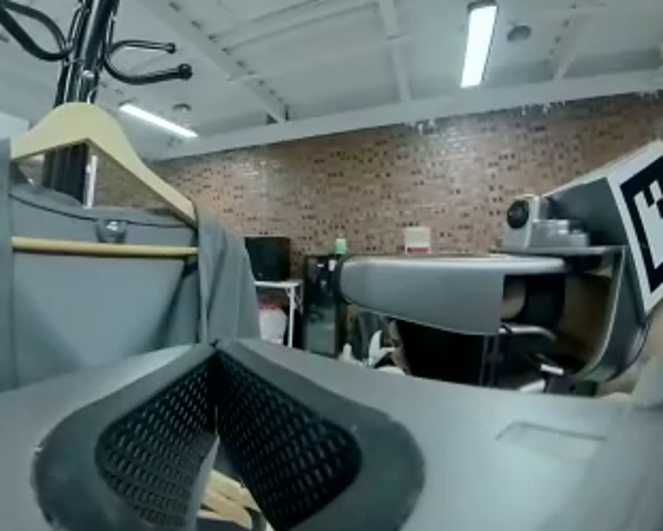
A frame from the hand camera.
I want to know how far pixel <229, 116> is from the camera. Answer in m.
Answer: 3.612 m
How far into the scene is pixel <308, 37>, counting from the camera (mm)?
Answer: 2253 mm
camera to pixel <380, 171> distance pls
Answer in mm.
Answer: 3482 mm
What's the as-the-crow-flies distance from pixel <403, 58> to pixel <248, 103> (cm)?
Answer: 179.2 cm
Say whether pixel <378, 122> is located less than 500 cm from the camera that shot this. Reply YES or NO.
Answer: YES
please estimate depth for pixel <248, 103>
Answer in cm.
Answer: 333.1 cm
